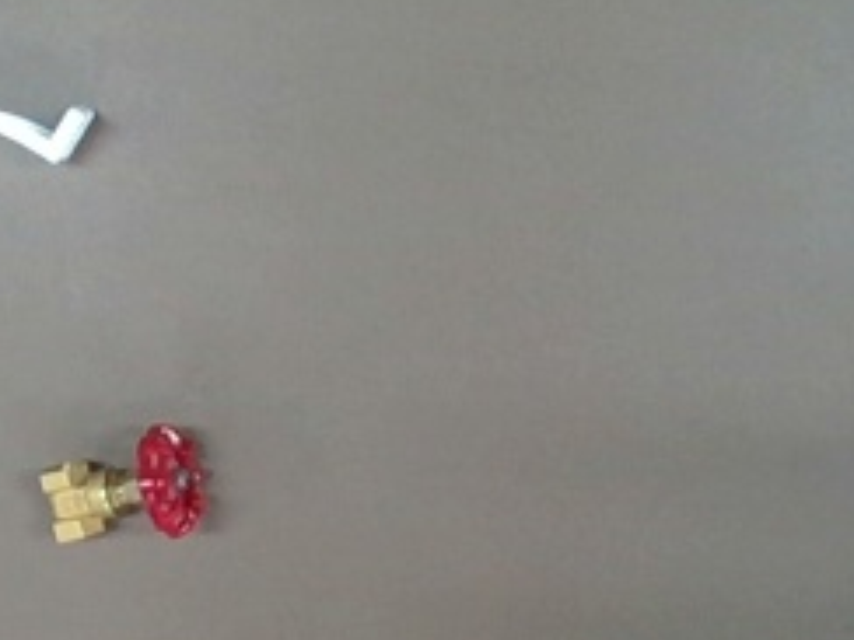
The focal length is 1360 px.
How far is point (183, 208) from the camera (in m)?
0.63
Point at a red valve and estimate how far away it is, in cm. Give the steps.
Pixel: (169, 459)
Opposite edges: (173, 428), (173, 536)
Apparent size = 536 - 428 = 108 px
Real size ~ 4.9 cm
Depth = focal length * real size / apparent size = 1360 * 4.9 / 108 = 61.7 cm
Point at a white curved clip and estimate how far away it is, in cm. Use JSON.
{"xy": [50, 145], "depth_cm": 60.9}
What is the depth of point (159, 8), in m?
0.62
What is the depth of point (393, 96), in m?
0.62
